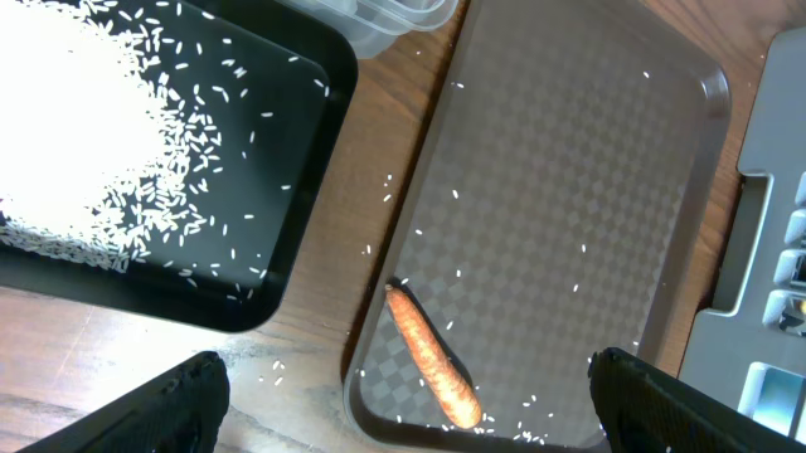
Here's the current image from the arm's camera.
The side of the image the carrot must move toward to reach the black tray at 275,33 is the left.
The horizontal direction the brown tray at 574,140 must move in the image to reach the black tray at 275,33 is left.
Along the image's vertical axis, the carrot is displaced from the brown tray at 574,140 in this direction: down.
